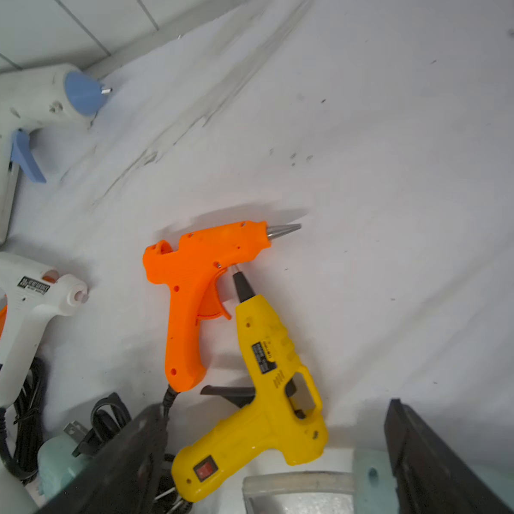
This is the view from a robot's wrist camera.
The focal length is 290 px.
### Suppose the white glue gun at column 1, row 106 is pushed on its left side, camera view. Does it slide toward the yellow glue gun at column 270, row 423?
yes

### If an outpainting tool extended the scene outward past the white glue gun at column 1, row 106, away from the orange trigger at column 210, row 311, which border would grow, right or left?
left

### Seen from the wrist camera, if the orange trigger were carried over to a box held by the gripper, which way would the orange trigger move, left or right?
right

